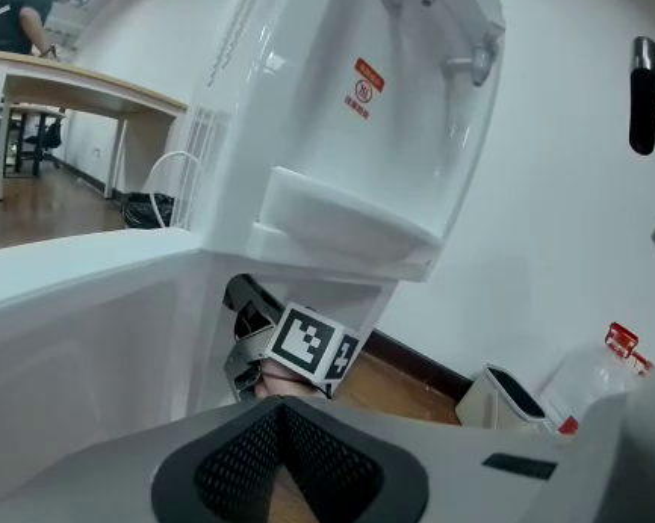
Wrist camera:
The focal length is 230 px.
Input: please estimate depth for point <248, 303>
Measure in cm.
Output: about 26.6 cm
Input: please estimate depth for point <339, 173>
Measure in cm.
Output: about 18.2 cm
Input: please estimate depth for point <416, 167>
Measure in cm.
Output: about 24.0 cm
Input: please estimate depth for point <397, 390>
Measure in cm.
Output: about 69.8 cm
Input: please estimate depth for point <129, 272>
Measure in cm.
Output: about 7.9 cm
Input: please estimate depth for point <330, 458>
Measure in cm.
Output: about 6.5 cm
